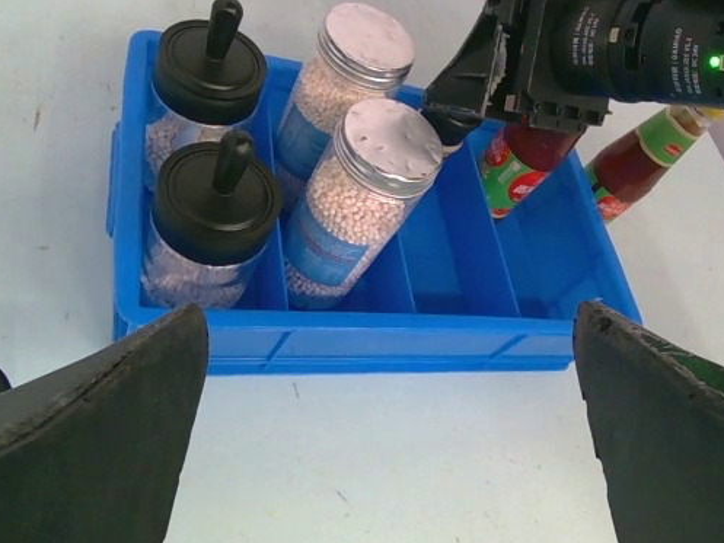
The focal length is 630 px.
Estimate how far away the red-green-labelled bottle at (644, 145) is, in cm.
49.7
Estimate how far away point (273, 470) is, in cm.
36.5
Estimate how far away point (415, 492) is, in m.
0.396
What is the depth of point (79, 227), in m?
0.389
